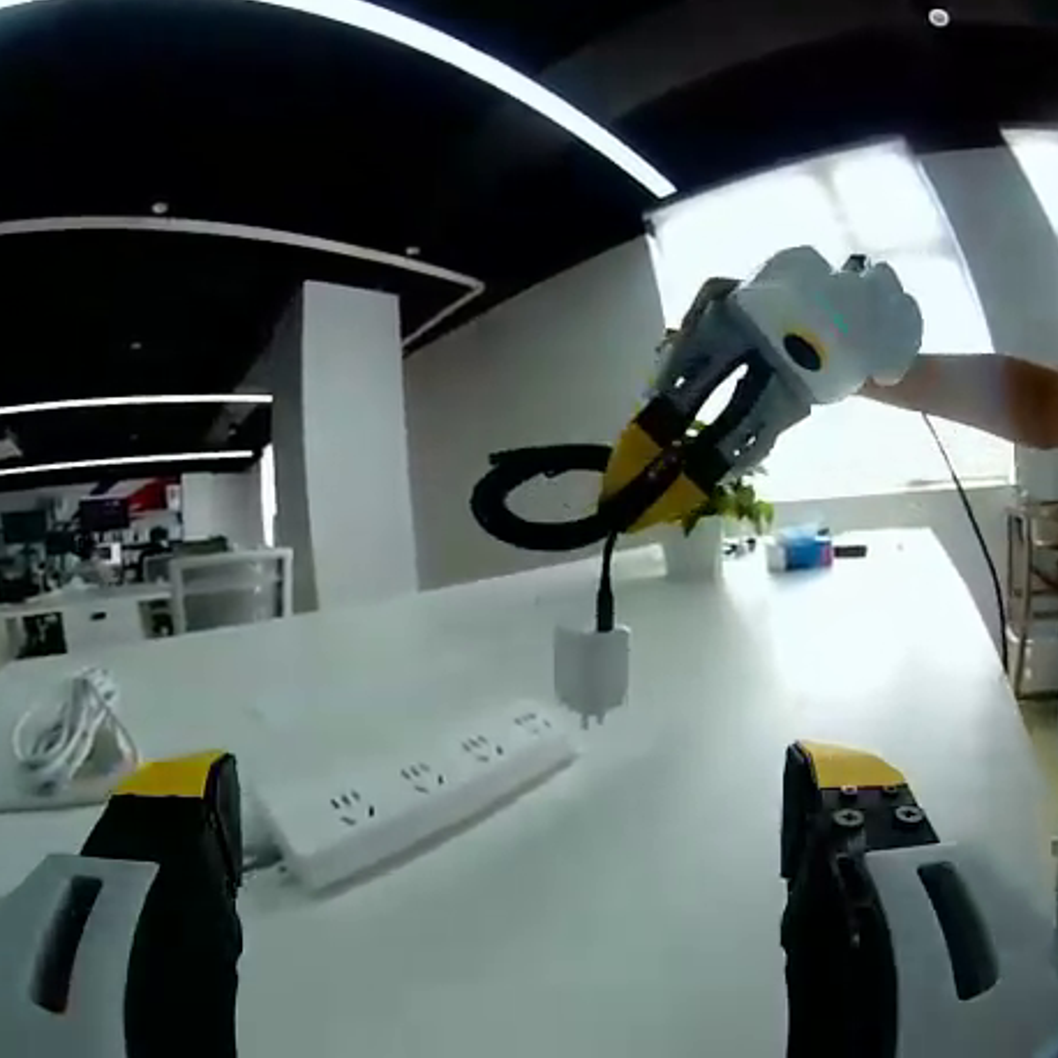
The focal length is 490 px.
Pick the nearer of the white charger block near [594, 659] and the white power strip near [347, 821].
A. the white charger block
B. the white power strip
B. the white power strip

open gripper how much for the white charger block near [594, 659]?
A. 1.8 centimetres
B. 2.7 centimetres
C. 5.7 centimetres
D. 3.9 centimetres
D. 3.9 centimetres

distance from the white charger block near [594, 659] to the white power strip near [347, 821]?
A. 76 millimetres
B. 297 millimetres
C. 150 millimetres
C. 150 millimetres

